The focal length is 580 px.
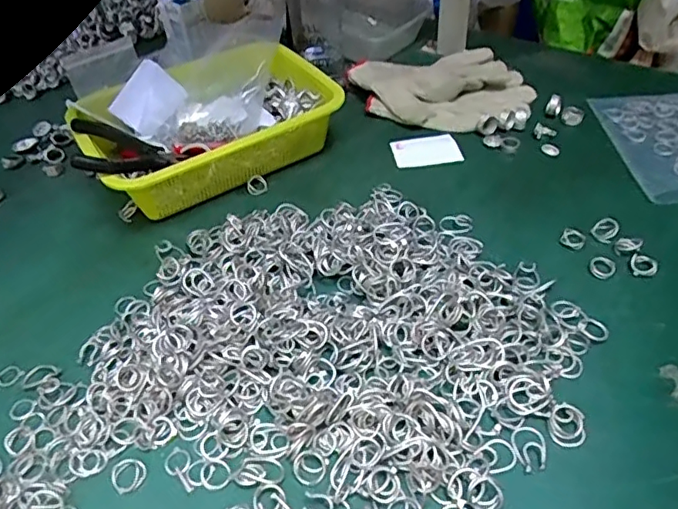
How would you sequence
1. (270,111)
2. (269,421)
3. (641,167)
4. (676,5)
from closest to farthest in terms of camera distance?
(269,421), (641,167), (270,111), (676,5)

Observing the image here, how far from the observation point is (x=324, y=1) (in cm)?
77.2

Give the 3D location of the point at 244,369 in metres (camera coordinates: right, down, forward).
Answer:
(-0.073, 0.088, 0.446)

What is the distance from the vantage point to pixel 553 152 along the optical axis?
64.9 cm

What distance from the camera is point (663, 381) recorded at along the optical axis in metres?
0.429

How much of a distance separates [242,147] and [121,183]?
13.2cm

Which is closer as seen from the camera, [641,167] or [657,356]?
[657,356]

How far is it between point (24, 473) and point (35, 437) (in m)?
0.027

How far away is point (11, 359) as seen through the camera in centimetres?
48.0

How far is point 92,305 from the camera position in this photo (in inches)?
20.54

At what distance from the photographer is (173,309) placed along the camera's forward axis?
49.7 cm

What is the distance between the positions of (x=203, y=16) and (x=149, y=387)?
1.732 ft

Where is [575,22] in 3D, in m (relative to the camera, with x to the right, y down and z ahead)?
(0.694, -0.678, 1.689)

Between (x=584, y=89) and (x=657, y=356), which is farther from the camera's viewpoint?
(x=584, y=89)

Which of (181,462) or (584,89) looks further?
(584,89)

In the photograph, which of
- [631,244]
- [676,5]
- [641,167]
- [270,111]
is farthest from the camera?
[676,5]

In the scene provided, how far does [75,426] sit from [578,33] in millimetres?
1732

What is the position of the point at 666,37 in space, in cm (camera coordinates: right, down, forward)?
(84.3, -55.9, 148.6)

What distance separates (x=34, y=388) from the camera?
461 millimetres

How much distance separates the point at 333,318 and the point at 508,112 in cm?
35.8

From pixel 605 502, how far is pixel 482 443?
8.3 cm

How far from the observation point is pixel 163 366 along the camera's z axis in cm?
44.7

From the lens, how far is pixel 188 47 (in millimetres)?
770
